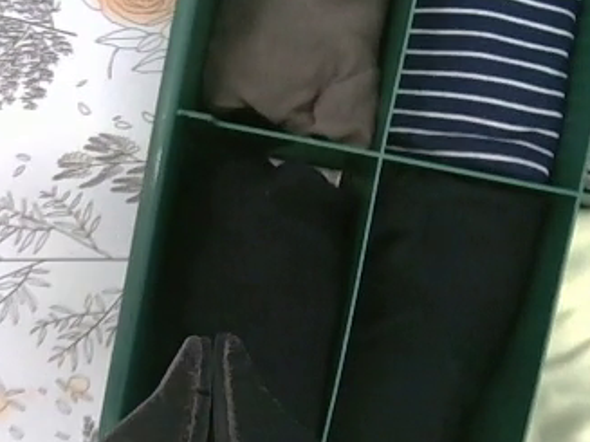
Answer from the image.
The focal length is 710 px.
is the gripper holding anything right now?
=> Nothing visible in its grip
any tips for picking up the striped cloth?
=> Pinch a fold gently, lift straight up
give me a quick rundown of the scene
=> A green divided organizer sits on a white surface printed with flowers and leaves. Its compartments hold soft fabric items: a brownish one, a navy one with white stripes, and dark ones in the lower sections. A pale yellowish-green fabric is partly visible at the right edge.
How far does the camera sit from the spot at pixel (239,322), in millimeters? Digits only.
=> 207
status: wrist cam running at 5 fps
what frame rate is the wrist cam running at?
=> The wrist cam is running at 5 fps.
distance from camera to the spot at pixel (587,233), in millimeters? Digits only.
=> 237
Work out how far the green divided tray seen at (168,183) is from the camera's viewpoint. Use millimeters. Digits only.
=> 196
